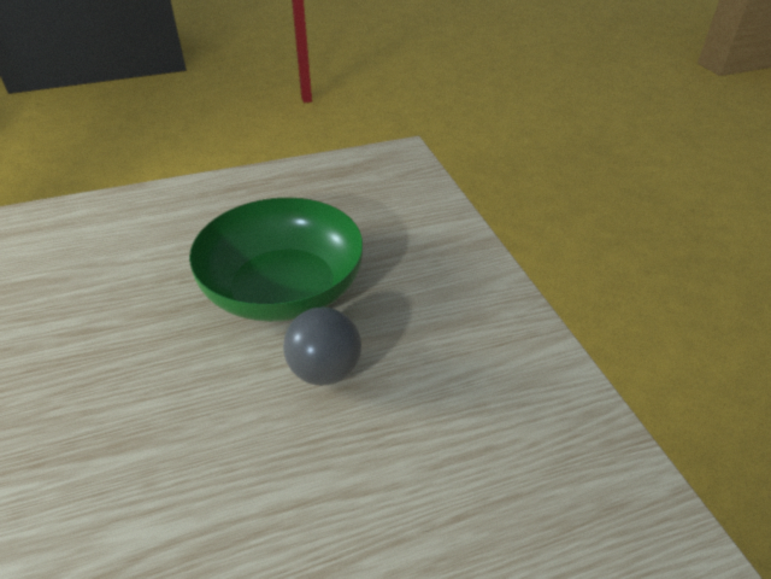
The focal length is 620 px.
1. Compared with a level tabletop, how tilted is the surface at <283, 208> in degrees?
80°
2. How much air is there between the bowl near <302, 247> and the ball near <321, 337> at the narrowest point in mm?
13 mm
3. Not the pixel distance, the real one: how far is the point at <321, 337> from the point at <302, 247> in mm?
200 mm
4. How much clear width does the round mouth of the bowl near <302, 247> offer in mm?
166 mm
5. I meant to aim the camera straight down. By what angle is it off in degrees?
48°
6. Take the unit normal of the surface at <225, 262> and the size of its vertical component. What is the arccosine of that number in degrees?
37°
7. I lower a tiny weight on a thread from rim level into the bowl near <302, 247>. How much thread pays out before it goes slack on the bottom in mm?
46 mm
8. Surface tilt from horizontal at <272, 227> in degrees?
49°
